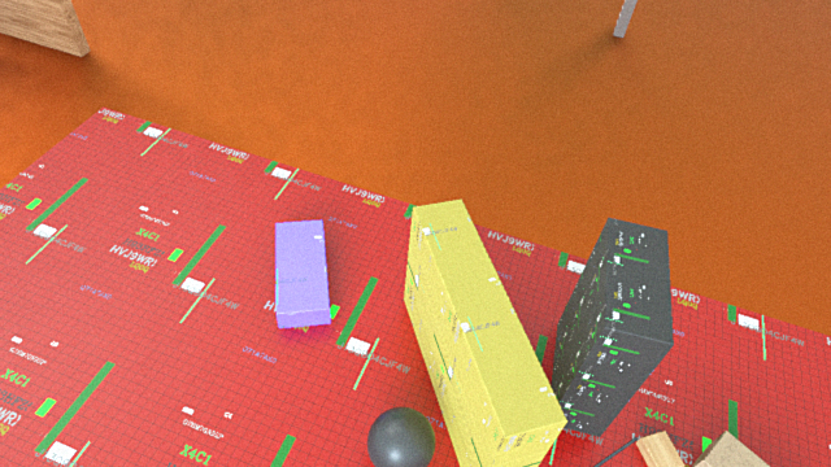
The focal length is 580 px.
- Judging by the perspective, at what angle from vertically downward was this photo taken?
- roughly 41 deg
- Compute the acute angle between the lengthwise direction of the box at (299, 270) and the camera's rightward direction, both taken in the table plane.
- roughly 81 deg
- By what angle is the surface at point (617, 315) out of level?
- roughly 0 deg
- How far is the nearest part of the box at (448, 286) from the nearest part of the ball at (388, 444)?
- roughly 1.9cm
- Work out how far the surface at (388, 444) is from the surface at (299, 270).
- roughly 21.0cm
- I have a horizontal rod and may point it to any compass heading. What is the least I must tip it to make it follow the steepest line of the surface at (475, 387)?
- roughly 90 deg
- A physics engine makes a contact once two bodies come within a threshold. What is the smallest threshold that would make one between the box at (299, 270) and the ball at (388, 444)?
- roughly 11.9cm
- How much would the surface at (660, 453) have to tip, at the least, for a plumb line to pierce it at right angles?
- roughly 1 deg
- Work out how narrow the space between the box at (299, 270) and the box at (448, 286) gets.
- roughly 7.7cm
